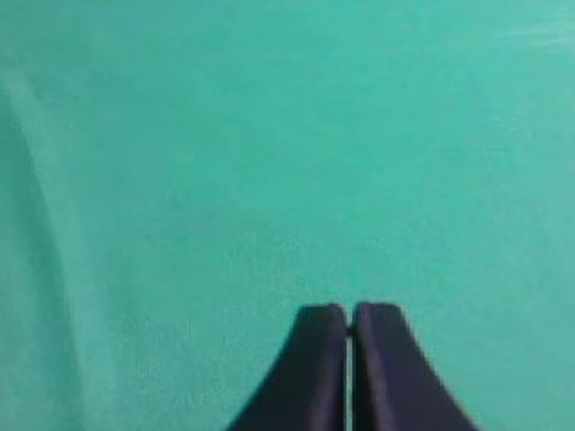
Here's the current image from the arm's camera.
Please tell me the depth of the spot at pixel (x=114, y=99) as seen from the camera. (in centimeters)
38 cm
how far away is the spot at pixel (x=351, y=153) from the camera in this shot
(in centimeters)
34 cm
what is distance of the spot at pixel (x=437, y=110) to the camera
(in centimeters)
35 cm
